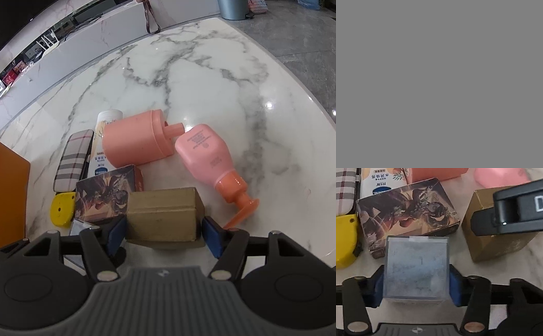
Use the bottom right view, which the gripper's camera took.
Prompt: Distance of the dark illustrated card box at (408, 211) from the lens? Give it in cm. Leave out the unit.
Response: 17.5

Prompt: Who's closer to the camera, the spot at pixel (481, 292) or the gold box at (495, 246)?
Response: spot at pixel (481, 292)

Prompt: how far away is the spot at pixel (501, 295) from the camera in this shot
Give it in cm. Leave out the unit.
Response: 9.5

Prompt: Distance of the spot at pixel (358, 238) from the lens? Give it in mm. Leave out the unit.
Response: 169

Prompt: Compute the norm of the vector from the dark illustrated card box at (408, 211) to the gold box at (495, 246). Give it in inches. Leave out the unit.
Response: 3.3

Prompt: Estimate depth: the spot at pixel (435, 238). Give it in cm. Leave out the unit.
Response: 14.1

